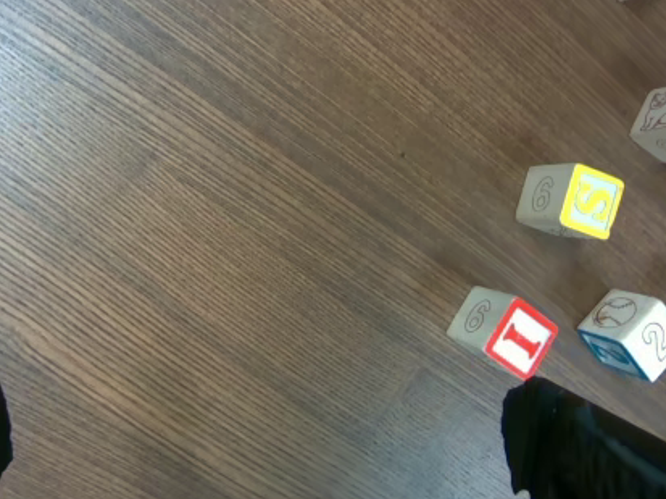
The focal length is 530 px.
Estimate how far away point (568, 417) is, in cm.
7.9
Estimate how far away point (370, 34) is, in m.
0.247
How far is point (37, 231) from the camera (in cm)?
21.9
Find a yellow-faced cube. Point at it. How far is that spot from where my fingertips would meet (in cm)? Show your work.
Where the fingertips would meet: pixel (261, 406), depth: about 9.5 cm
Yellow-faced cube: pixel (571, 197), depth: about 24.0 cm
Ahead = object depth - fingertip depth = 24.0 - 9.5 = 14.5 cm
Right of the fingertips: about 14.2 cm
Down from the fingertips: about -4.4 cm
Total distance = sqrt(ahead^2 + right^2 + down^2) = sqrt(14.5^2 + 14.2^2 + (-4.4)^2) = 20.8 cm
